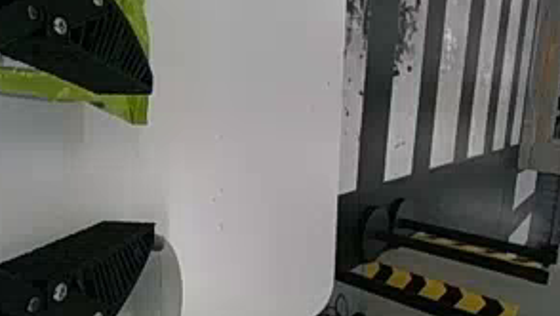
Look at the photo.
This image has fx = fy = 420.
Where along the depth axis is the surface at x=6, y=189, counting from the camera?
It's roughly 26 cm from the lens.
Where along the depth axis is the scanner at pixel x=157, y=296, counting from the camera?
It's roughly 27 cm from the lens.
Where along the depth axis is the surface at x=515, y=52, counting from the camera?
It's roughly 457 cm from the lens.
Where along the depth axis is the surface at x=58, y=88, counting from the camera?
It's roughly 23 cm from the lens.
Where along the depth axis is the surface at x=501, y=14, counting from the camera?
It's roughly 392 cm from the lens.
Where along the depth axis is the surface at x=387, y=73, counting from the camera?
It's roughly 227 cm from the lens.
Depth reading at the surface at x=526, y=273?
184 cm from the camera.
Please report the distance between the lens and the surface at x=404, y=118.
Roughly 252 cm.
